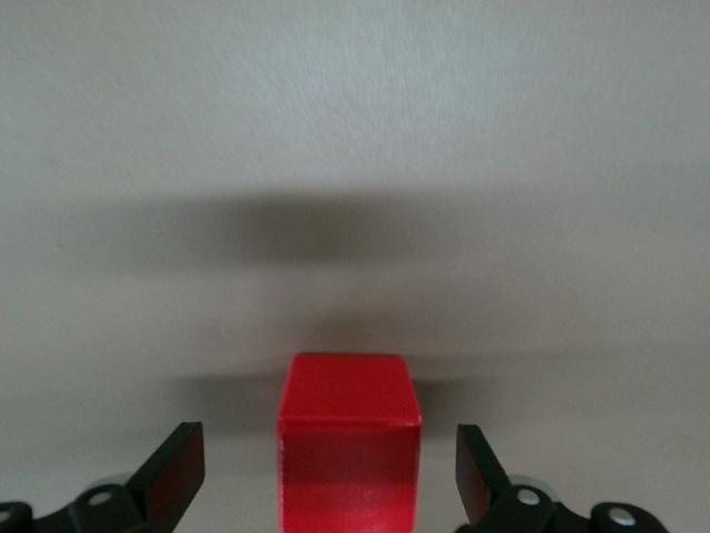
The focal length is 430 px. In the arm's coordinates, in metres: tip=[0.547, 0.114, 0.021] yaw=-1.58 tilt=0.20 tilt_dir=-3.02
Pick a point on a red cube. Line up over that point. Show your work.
Red cube: pixel (348, 413)
Going straight down, the gripper lands at: (331, 434)
Offset right in the picture ~ 0.007 m
Offset up in the picture ~ 0.022 m
Picture right, in the arm's axes = (cos(yaw), sin(yaw)) = (cos(-1.58), sin(-1.58)) = (-0.009, -1.000)
Picture up, in the arm's axes = (-sin(yaw), cos(yaw)) = (1.000, -0.009)
Move = offset right * picture right + offset up * picture up = 0.007 * (-0.009, -1.000) + 0.022 * (1.000, -0.009) = (0.022, -0.007) m
New position = tip + move = (0.547, 0.114) + (0.022, -0.007) = (0.569, 0.107) m
Length of the move = sqrt(0.022**2 + (-0.007)**2) = 0.023 m
Lined up before moving (within 0.02 m)? 0.023 >= 0.02, so no
